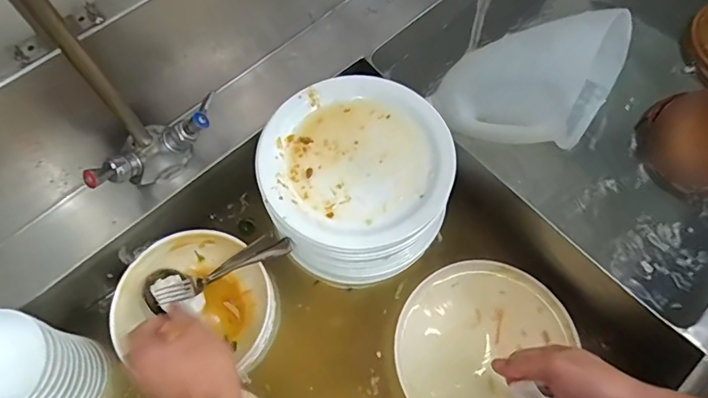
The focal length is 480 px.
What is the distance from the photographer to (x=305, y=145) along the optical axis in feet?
1.958

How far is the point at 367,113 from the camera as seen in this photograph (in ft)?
2.027

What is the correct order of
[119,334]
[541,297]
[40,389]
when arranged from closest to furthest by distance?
1. [40,389]
2. [119,334]
3. [541,297]

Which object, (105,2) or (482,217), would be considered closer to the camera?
(105,2)

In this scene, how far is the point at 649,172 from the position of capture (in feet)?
2.214

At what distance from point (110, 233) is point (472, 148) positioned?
49.2cm

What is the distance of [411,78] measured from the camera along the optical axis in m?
0.783

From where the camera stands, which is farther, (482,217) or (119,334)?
(482,217)

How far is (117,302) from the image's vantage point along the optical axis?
0.574m

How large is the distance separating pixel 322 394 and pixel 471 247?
289mm

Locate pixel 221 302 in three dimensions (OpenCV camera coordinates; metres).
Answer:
(-0.173, 0.135, 0.632)

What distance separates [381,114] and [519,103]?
0.190 meters

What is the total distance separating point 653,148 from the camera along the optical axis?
686 mm

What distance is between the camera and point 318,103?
61.4 cm

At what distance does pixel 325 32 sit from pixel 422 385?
493 millimetres

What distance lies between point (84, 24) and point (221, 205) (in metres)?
0.311

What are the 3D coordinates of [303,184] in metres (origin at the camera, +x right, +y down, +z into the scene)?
(-0.060, -0.017, 0.576)

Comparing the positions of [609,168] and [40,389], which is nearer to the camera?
[40,389]

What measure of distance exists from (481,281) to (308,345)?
24.7cm

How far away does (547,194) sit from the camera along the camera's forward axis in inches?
25.58

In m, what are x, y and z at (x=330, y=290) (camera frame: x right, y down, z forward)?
(-0.031, 0.124, 0.658)

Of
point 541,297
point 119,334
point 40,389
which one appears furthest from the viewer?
point 541,297

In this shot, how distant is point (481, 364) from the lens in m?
0.634
